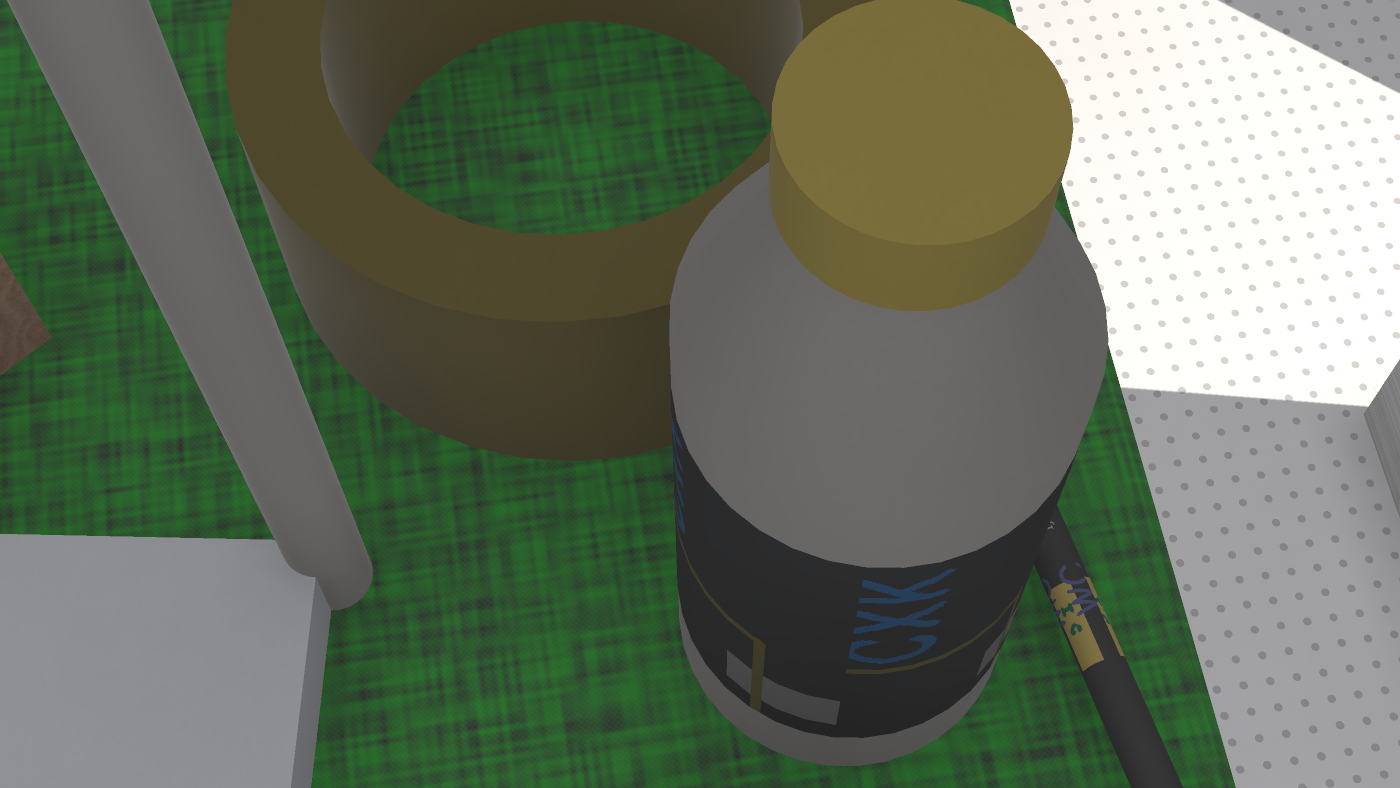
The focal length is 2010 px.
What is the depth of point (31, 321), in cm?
33.9
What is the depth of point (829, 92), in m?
0.202
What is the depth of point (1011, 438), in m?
0.223
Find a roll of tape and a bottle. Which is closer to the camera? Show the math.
Roll of tape: pixel (454, 285), depth ~ 29.5 cm
Bottle: pixel (879, 382), depth ~ 21.4 cm
Depths: 21.4 < 29.5
Closer: bottle
